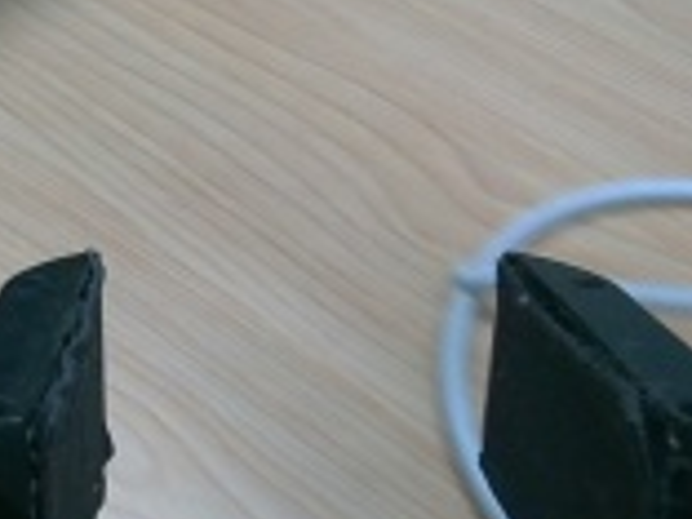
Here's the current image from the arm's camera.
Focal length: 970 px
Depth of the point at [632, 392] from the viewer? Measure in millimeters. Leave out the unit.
78
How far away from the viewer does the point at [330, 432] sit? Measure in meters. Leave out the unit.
0.202
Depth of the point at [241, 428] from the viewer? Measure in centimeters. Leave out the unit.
20.0
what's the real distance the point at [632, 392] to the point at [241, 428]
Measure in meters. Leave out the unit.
0.133
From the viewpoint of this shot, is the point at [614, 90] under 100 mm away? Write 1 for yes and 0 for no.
0
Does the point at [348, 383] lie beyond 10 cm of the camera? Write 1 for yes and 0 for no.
1
